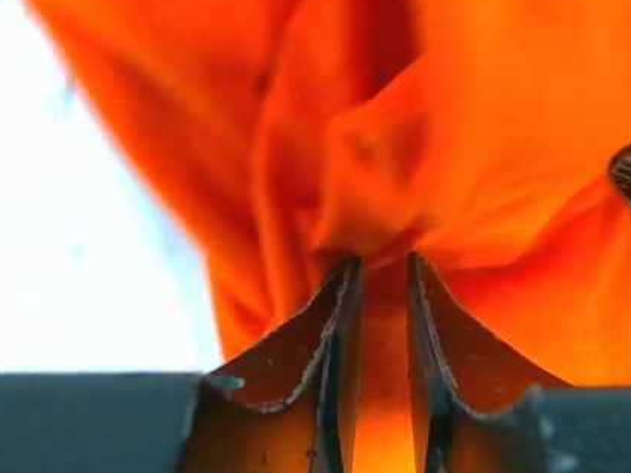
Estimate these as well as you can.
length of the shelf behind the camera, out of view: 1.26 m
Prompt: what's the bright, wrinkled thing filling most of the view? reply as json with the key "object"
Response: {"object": "cloth"}

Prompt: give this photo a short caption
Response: gripper over rumpled fabric

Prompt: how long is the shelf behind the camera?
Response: 1.26 m

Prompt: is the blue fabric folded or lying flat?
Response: the fabric is actually orange, and it's rumpled with folds.

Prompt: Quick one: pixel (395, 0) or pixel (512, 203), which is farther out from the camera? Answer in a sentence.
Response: The farther one is pixel (512, 203).

